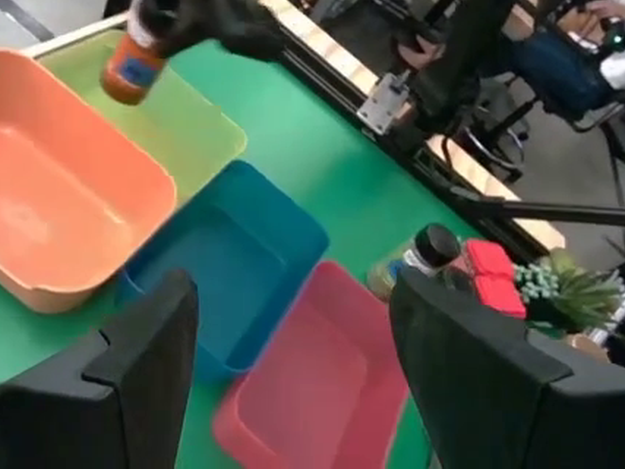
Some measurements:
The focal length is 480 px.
Prompt: In 3D, how far are the fingertips from the orange plastic rectangular tray at x=10, y=175?
Response: approx. 383 mm

Prompt: Am I supposed to move up or down in my camera frame to point at the jar at x=132, y=62?
Response: up

Prompt: Is the gripper to the left of the jar at x=132, y=62 in the image? (Y/N)
Response: N

Prompt: How far ahead along the tool axis is the jar at x=132, y=62 from the TCP?
Response: approx. 315 mm

